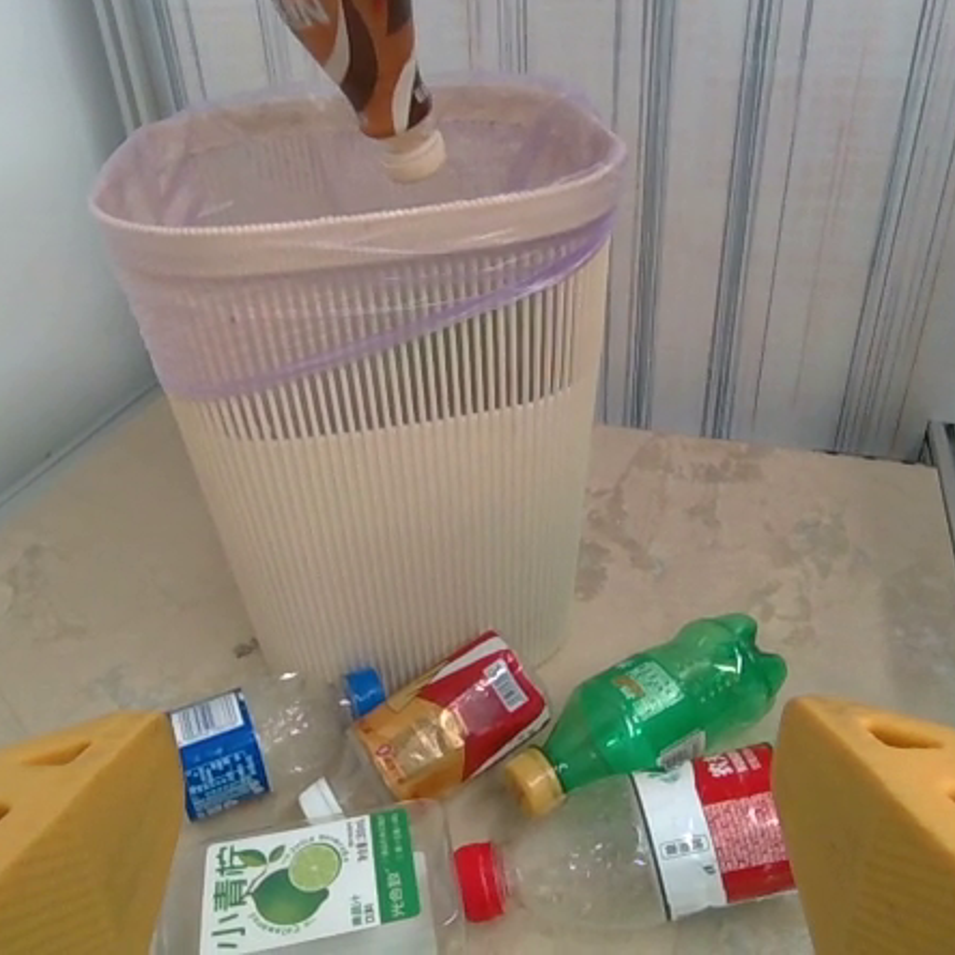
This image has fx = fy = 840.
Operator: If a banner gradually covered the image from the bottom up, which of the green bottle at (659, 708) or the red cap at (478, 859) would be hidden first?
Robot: the red cap
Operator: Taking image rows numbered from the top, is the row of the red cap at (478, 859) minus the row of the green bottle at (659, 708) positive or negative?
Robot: positive
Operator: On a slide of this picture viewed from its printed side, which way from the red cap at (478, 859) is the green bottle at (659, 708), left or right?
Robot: right
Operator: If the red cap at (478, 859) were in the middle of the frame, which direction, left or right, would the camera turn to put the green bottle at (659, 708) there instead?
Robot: right
